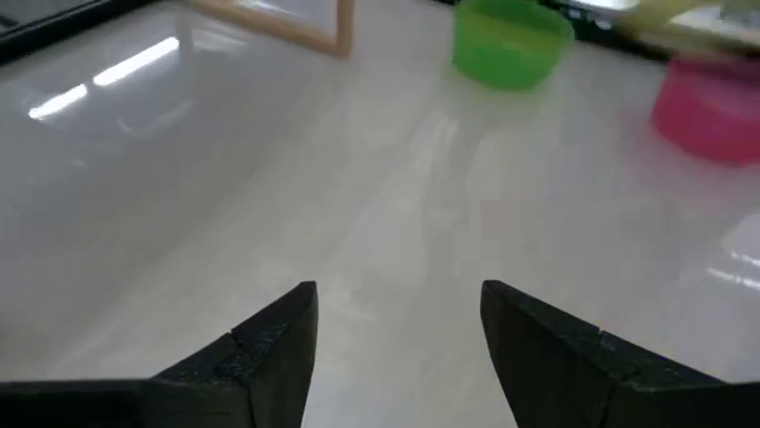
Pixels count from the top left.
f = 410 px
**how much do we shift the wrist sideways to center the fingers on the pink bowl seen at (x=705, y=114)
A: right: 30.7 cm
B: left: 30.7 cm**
A

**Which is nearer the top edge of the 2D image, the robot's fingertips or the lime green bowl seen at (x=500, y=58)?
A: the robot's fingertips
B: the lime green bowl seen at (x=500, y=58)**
B

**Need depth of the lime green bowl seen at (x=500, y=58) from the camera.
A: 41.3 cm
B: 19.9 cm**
A

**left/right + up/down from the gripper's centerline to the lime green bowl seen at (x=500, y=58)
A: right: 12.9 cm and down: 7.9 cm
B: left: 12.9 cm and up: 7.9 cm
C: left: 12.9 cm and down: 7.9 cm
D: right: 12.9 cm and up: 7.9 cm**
D

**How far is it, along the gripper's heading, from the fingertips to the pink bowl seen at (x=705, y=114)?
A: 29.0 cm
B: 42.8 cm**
A

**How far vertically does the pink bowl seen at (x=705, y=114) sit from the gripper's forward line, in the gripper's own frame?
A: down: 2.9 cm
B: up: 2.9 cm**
B

